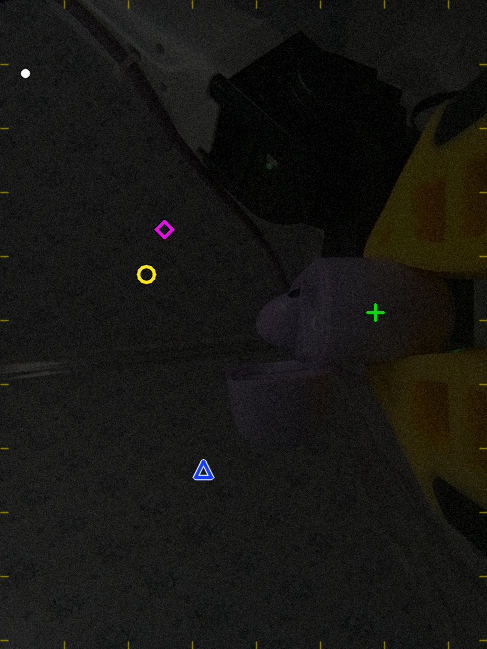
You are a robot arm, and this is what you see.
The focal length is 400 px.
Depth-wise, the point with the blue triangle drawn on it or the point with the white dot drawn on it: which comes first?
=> The point with the white dot drawn on it.
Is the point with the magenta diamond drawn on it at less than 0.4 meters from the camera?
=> No.
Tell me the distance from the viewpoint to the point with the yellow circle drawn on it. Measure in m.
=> 0.851 meters.
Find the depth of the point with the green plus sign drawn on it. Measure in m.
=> 0.068 meters.
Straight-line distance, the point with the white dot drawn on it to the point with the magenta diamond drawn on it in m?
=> 0.331 meters.
